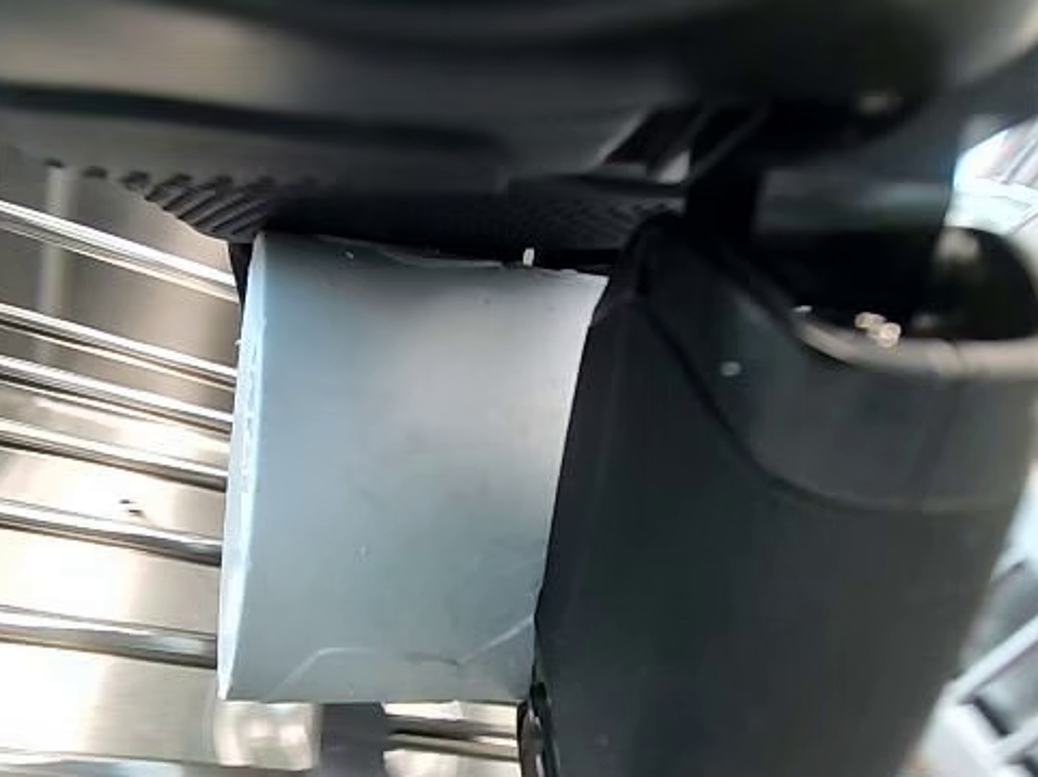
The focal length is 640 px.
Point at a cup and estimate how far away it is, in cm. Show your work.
Location: (393, 472)
Opposite edges: (370, 700), (429, 258)
Apparent span = √((429 - 370)² + (700 - 258)²) = 446 px
True span ≈ 5.5 cm
Distance from the camera = focal length × true span / apparent span = 640 × 5.5 / 446 = 7.9 cm
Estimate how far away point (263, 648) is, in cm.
8.0
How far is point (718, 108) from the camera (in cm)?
4.4
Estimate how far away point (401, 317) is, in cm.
7.6
